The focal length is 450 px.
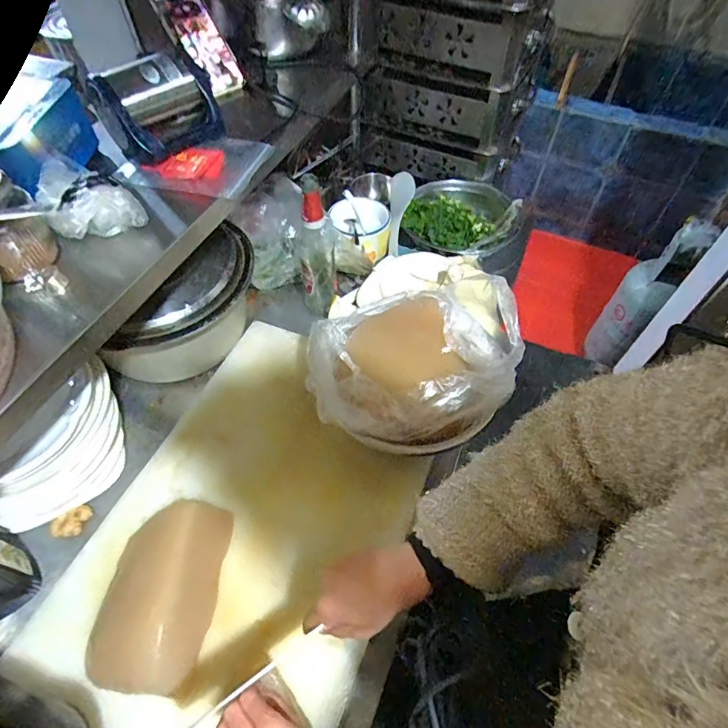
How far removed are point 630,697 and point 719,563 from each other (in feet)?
0.26

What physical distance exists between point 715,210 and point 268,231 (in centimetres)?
226.0

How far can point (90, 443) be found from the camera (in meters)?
0.62

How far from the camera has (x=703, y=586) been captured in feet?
0.73

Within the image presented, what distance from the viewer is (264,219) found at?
80.9 cm

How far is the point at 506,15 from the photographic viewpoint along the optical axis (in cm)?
77.3

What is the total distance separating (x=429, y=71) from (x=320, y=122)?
0.779ft

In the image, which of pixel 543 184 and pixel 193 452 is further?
pixel 543 184

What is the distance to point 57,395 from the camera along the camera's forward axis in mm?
576

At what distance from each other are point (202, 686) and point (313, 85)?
99.3 cm

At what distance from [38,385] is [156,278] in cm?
19.5

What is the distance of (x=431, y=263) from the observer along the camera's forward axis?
2.852ft

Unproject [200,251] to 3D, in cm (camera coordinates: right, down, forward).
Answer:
(-25.1, -17.2, 69.5)

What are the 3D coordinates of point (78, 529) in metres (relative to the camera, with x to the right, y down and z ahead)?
(-0.396, 0.230, 0.628)

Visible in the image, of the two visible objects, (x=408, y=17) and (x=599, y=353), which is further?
(x=599, y=353)

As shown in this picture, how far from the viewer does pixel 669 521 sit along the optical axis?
0.25 metres

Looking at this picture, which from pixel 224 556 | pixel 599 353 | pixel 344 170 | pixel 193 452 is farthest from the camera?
pixel 599 353

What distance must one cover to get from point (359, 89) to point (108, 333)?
0.70 metres

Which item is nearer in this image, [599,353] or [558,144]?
[599,353]

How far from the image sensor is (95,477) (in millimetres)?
648

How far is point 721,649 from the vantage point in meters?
0.20

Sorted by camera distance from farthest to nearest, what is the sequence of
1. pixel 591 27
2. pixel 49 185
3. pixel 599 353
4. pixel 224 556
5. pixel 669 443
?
pixel 591 27 → pixel 599 353 → pixel 224 556 → pixel 49 185 → pixel 669 443

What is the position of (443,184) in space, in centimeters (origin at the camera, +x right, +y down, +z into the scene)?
(17.7, -39.7, 100.5)
